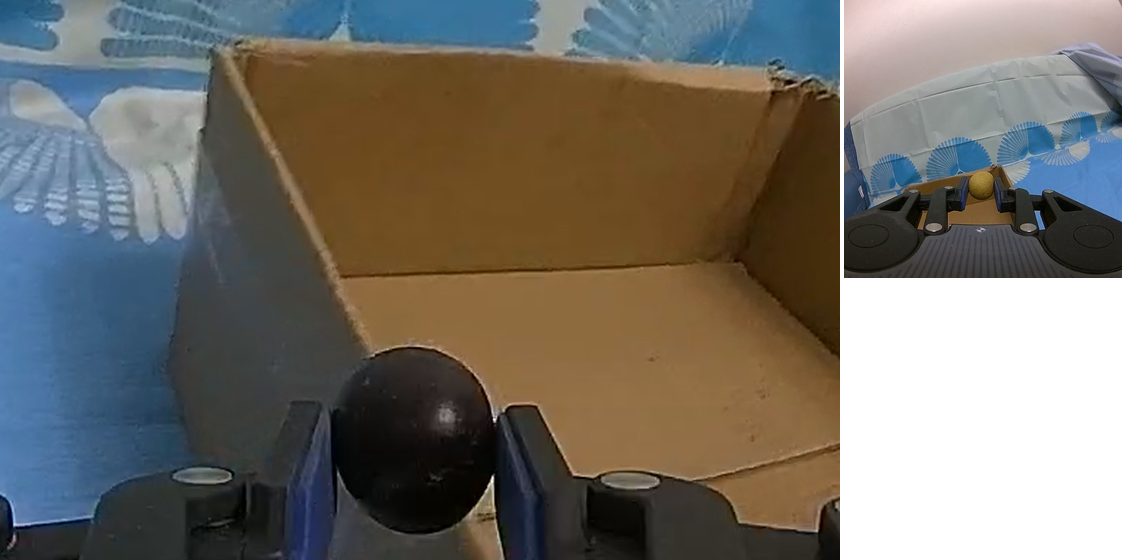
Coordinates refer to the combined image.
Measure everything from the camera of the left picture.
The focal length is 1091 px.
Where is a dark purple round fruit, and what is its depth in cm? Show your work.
Pixel: (416, 435)
Edge pixels: (405, 348), (424, 532)
Size in pixels = sqrt((424 - 405)^2 + (532 - 348)^2) = 185 px
Actual size: about 2.5 cm
Distance from the camera = focal length * actual size / size in pixels = 1091 * 2.5 / 185 = 14.7 cm
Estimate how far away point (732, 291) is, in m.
0.50
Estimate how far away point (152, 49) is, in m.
0.58
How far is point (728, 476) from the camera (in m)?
0.39
